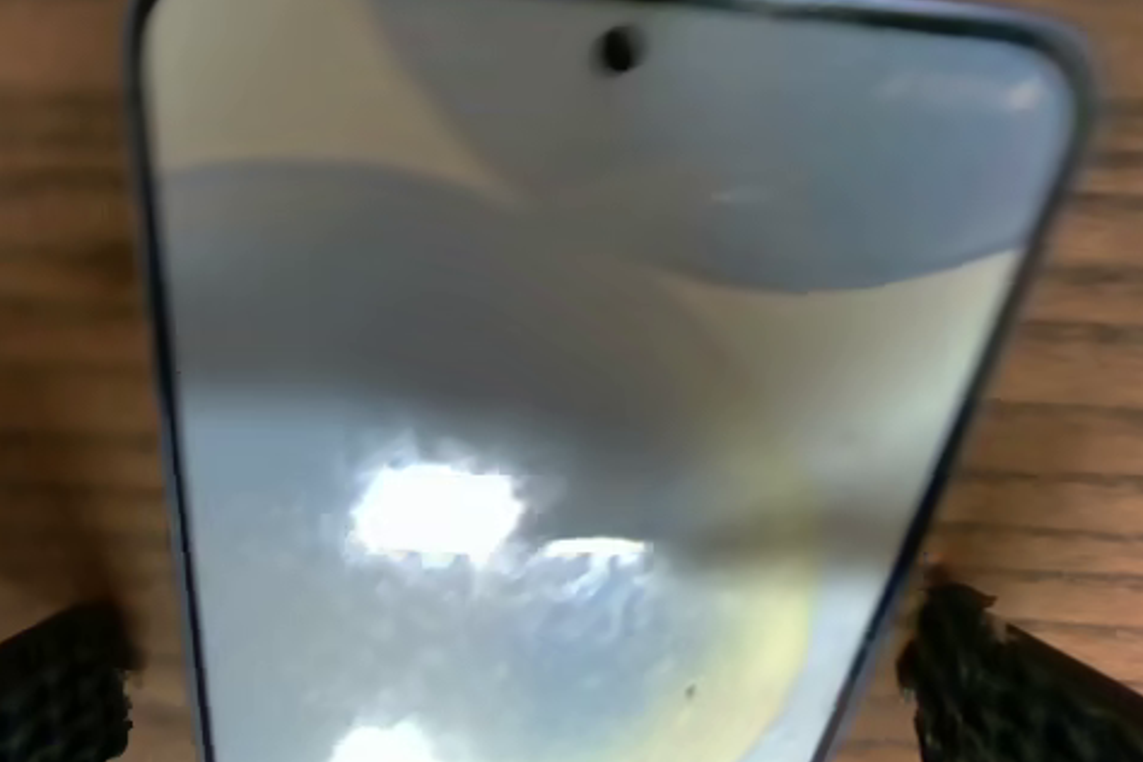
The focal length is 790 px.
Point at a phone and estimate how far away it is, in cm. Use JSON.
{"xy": [591, 227], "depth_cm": 7.3}
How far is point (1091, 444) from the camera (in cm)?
8.3
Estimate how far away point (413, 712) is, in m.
0.100
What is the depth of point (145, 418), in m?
0.083
